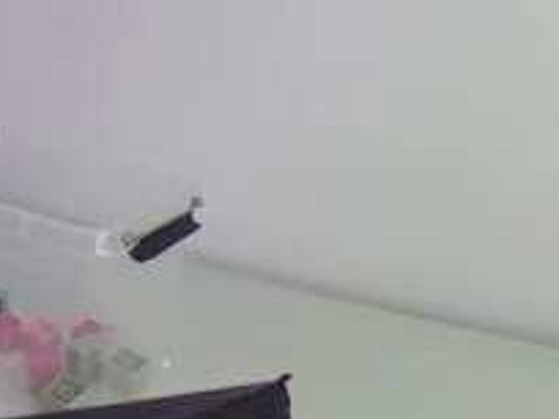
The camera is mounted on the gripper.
So how far away from us is the point at (132, 99) in this picture? No need to be exact. Reply in plain English.
Looks like 0.86 meters.
Is the point at (83, 173) in front of the point at (141, 127), as seen from the camera? Write 1 for yes and 0 for no.
1
closest to cam between the point at (102, 360) and the point at (330, 316)? Reply in plain English.
Looks like the point at (102, 360).
Looking from the camera, how much further away is the point at (313, 53) than the point at (45, 338)? No need to be exact. Reply in plain English.
The point at (313, 53) sits 0.32 meters further back.
